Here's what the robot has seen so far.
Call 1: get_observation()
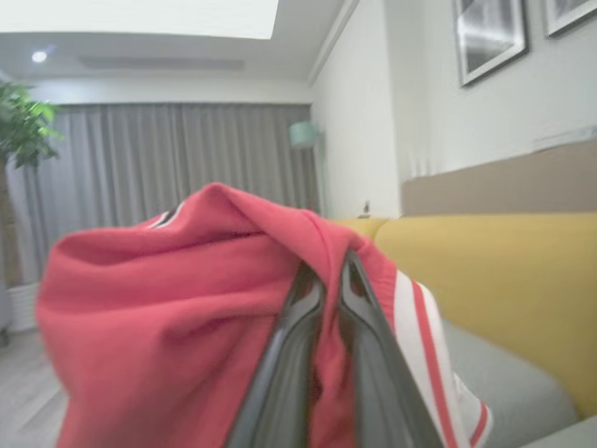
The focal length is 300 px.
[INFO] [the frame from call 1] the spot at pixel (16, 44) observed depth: 2.8 m
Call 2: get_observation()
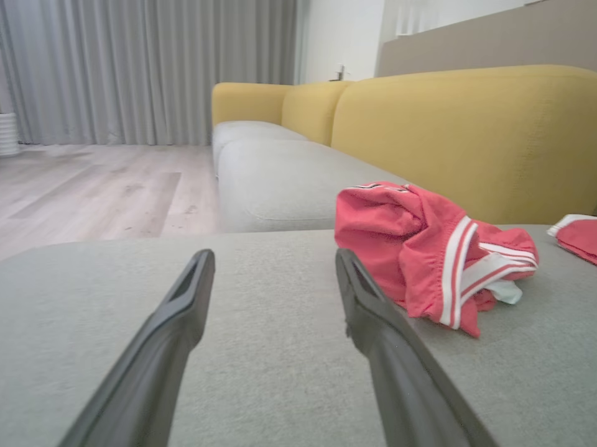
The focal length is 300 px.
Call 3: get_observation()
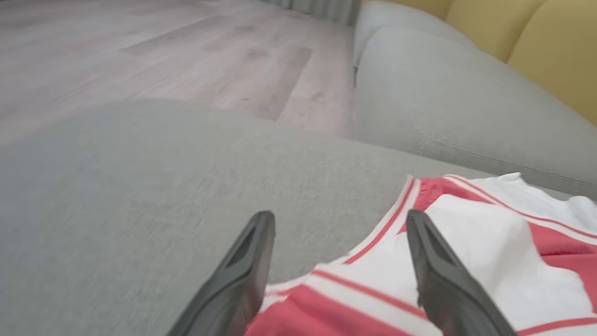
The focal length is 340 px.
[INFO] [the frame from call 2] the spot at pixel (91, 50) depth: 3.0 m
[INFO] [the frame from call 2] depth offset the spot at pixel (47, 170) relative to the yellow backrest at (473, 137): 1.3 m
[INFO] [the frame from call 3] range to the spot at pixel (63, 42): 1.5 m
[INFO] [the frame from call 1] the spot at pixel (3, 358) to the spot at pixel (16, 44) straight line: 2.6 m
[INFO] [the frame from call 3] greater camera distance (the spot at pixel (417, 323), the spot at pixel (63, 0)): the spot at pixel (63, 0)
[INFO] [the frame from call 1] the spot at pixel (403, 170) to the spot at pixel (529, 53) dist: 0.9 m
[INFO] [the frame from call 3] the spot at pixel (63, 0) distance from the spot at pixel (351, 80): 1.7 m
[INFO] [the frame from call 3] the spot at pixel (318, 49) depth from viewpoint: 2.3 m
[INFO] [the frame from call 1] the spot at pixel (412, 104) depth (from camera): 1.9 m
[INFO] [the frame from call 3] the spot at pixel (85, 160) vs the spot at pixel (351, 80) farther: the spot at pixel (351, 80)
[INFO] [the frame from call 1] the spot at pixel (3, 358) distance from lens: 2.0 m
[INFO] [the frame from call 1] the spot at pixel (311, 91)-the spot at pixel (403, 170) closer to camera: the spot at pixel (403, 170)
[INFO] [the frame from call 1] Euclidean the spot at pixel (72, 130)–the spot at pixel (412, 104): 3.4 m
